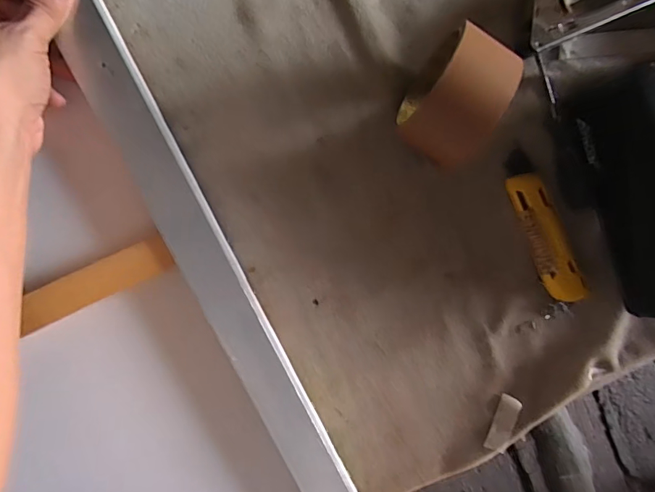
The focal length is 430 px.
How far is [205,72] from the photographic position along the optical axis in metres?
0.338

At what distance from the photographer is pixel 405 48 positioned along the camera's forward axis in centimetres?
35.5

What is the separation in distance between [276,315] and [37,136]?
0.711 feet

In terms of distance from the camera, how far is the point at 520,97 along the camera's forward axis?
14.69 inches

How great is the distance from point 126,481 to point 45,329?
148 mm

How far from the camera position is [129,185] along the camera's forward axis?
0.331 meters

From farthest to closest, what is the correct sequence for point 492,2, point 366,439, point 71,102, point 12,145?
point 366,439 > point 492,2 > point 71,102 > point 12,145

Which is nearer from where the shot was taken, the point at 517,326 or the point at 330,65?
the point at 330,65

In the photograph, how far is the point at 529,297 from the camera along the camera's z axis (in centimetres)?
39.9

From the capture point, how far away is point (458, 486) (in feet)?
4.228

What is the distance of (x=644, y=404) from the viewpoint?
4.379 ft

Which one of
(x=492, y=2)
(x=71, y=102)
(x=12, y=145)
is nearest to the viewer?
(x=12, y=145)

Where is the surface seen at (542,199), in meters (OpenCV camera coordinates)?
(0.188, -0.041, 0.375)

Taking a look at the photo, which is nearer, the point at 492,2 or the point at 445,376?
the point at 492,2

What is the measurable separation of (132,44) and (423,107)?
226 millimetres

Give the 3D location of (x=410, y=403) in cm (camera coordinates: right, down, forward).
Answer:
(7.7, 14.6, 39.7)

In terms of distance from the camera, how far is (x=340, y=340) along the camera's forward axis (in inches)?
14.91

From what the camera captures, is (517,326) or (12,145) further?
(517,326)

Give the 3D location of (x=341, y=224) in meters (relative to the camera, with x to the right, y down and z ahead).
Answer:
(0.012, -0.019, 0.368)

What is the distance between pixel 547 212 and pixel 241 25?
29.9 cm

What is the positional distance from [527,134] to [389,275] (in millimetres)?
174

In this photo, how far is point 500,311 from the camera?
1.302ft

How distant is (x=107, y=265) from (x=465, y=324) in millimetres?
310
